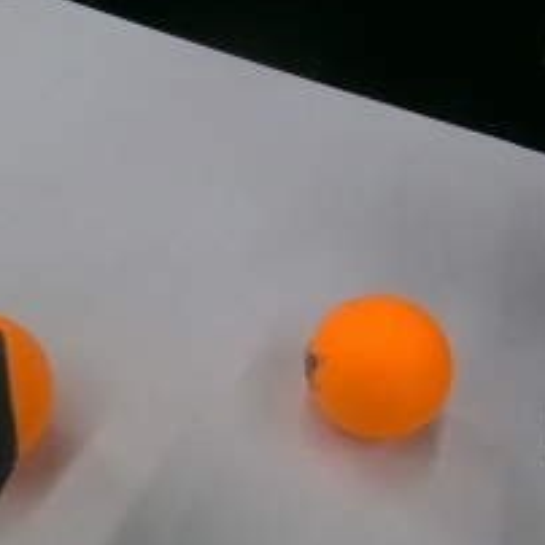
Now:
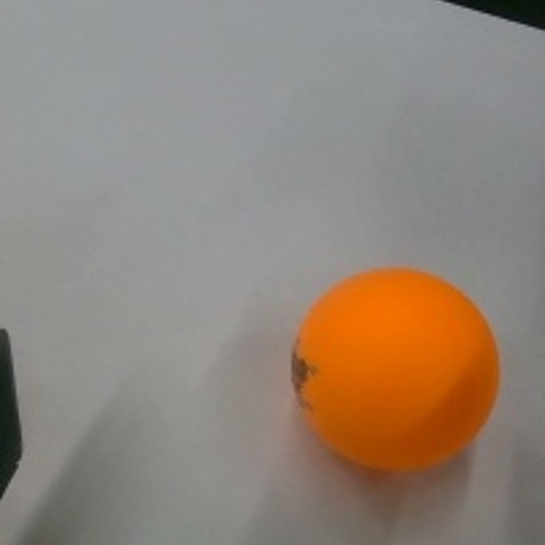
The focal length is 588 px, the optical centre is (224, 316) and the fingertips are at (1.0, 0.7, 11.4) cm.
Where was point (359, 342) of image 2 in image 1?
[355, 339]
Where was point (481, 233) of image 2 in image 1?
[449, 286]
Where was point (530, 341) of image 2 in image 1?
[482, 359]
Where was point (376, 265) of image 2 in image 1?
[368, 293]
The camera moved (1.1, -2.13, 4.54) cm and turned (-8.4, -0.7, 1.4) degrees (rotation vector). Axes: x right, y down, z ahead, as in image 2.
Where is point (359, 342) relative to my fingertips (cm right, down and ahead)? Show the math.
In image 1: (355, 339)
Lens distortion: small
Corrected for the turn = (355, 339) rotated by (8.4, 0.7, -1.4) degrees = (363, 249)
Shift in y = 249 − 342 = -93 px
Pixels from centre = 249 − 316 = -67 px
Depth = (focal length × move down − pixels from centre × move ahead) / shift = (588 × (-2.13) − (-67) × 4.54) / (-93) = (-1252.44 − (-304.18)) / (-93) = -948.26 / (-93) = 10.2 cm
Right of the camera = (x − centre x) × depth / focal length = (359 − 224) × 10.2 / 588 = 2.3 cm
Down from the camera = (y − centre y) × depth / focal length = (342 − 316) × 10.2 / 588 = 0.5 cm
Offset = (right, down, depth) − fingertips = (2.3, 0.5, 10.2) − (1.0, 0.7, 11.4) = (1.3, -0.2, -1.2) cm
Between the fingers? yes
